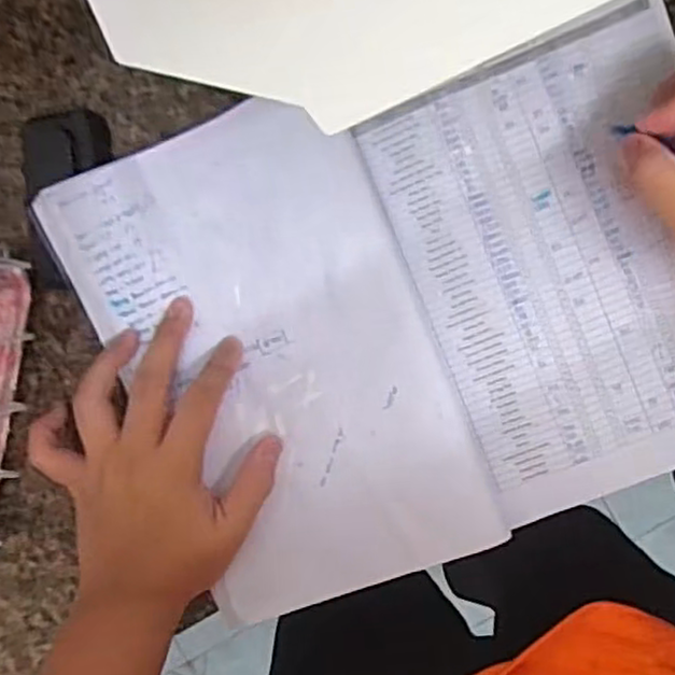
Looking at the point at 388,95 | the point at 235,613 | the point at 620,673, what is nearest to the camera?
the point at 388,95

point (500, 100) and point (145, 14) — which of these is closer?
point (145, 14)

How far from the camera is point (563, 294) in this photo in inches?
17.30

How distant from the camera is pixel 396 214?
17.62 inches

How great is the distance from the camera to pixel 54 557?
49.5 cm

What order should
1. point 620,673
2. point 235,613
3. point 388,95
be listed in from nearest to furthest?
point 388,95 < point 620,673 < point 235,613

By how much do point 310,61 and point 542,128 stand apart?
0.642ft

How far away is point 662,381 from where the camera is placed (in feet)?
1.425

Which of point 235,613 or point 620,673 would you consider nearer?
point 620,673

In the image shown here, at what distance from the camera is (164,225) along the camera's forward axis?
0.462 meters

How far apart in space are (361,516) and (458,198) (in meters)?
0.202

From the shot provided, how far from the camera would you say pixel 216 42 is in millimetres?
298

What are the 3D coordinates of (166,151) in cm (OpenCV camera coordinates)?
(-10.0, -10.9, 44.9)

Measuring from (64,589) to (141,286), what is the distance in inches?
8.19

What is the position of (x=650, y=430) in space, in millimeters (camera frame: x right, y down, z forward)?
(188, 55, 437)

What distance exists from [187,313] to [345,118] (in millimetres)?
217

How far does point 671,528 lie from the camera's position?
1290 mm

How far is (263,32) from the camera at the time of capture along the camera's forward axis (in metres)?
0.298

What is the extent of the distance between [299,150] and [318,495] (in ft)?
0.682

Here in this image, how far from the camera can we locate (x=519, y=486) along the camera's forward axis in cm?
44.6

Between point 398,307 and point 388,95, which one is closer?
point 388,95

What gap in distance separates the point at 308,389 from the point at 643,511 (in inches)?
41.50

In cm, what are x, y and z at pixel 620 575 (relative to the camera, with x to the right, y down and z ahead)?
(38.4, 32.2, 98.2)
